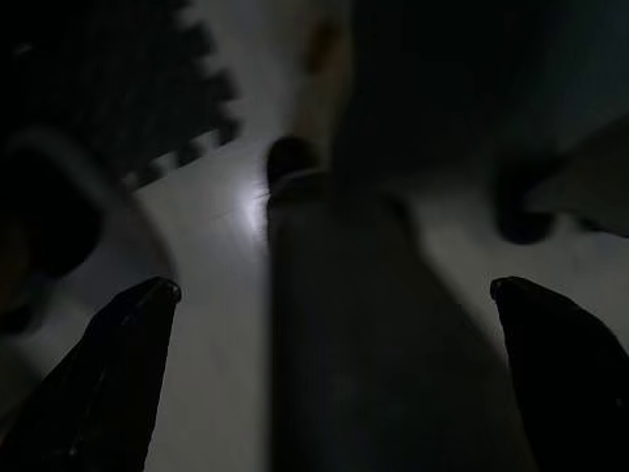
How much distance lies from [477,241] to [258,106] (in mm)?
286

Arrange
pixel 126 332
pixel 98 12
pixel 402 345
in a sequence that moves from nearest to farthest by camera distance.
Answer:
1. pixel 126 332
2. pixel 402 345
3. pixel 98 12

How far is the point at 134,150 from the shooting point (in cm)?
56.4

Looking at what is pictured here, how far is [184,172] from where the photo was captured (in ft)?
1.926

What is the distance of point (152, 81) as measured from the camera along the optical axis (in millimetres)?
550

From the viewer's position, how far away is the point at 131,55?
54.2 centimetres

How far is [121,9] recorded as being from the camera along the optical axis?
530 mm

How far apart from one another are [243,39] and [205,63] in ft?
0.151

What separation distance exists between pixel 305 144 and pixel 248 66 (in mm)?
101

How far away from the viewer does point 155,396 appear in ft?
0.318

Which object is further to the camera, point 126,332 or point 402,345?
point 402,345

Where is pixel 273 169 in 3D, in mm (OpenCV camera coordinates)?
(-45, -72, 586)

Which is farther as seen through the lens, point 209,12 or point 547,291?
point 209,12

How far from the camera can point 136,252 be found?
55.5 cm

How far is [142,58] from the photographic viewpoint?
21.42 inches

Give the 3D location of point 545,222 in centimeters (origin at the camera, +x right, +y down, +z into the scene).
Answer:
(26.0, -1.5, 60.9)

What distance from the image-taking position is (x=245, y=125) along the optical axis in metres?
0.572

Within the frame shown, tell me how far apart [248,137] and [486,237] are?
29.0cm

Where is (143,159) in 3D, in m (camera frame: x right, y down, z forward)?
(-0.183, -0.082, 0.567)

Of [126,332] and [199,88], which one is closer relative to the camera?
[126,332]

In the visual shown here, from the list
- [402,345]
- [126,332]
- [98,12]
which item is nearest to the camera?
[126,332]

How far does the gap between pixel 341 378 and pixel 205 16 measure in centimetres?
49.2

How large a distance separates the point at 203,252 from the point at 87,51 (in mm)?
243
